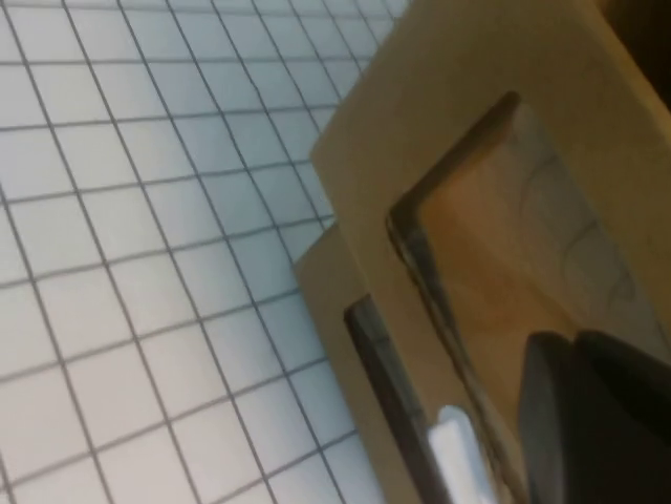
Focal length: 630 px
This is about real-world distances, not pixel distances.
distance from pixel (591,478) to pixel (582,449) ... 0.4in
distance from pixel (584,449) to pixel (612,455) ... 0.1in
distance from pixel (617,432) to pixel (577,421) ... 0.2in
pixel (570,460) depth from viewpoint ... 2.4in
